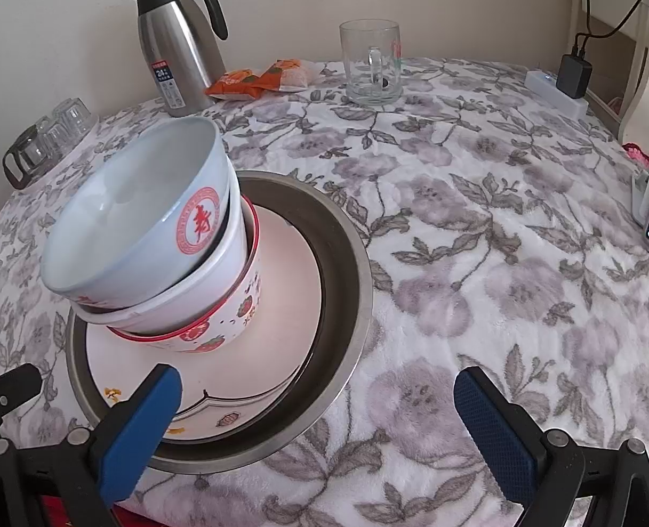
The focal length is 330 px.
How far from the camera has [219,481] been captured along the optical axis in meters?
0.182

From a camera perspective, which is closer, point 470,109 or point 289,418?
point 289,418

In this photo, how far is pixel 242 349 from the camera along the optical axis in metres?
0.201

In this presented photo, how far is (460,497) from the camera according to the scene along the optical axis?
157mm

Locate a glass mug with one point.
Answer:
[373, 63]

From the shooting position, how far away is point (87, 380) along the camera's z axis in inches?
6.81

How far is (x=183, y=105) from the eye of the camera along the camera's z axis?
48.4cm

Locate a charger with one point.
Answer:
(570,78)

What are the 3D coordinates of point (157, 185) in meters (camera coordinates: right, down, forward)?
(-0.097, -0.046, 0.170)

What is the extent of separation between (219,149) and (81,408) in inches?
7.49

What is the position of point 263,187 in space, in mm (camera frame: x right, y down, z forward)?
(-50, -62, 260)

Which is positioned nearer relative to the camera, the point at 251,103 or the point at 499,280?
the point at 499,280

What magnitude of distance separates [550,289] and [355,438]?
197 millimetres

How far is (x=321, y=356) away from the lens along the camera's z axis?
17.4 centimetres

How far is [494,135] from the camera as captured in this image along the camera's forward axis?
34.8 cm

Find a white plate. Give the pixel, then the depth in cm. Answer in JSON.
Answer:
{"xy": [287, 279], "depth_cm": 21.0}

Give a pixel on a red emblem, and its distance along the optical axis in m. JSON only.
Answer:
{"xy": [199, 221], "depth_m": 0.120}

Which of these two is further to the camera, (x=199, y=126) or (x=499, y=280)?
(x=499, y=280)

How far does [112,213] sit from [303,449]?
0.193 meters

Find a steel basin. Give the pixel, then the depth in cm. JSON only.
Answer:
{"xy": [345, 268], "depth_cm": 20.5}

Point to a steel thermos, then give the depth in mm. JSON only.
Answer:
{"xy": [176, 50], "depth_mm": 407}

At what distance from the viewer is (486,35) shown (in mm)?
473

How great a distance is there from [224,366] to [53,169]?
0.658 m
